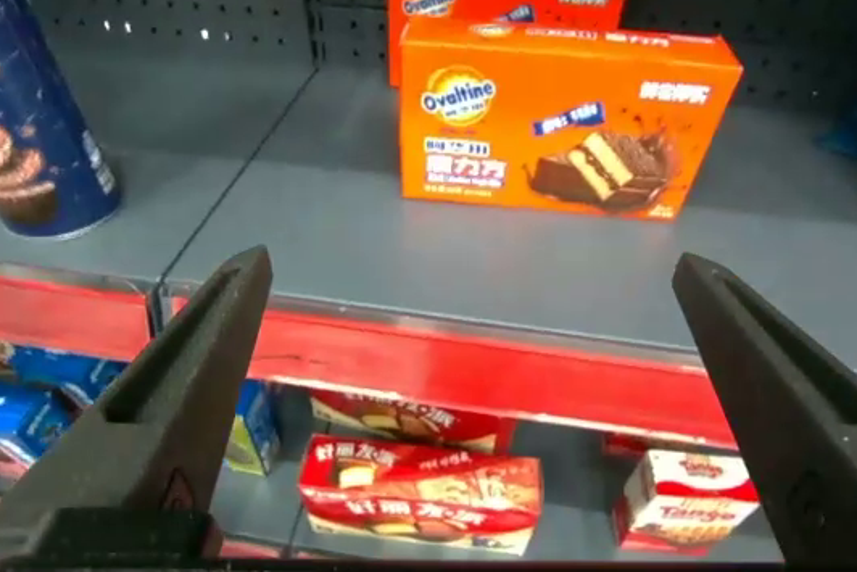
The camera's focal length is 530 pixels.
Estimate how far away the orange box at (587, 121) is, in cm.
27.8
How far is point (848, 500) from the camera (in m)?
0.071
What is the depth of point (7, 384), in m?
0.538
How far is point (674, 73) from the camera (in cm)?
25.6
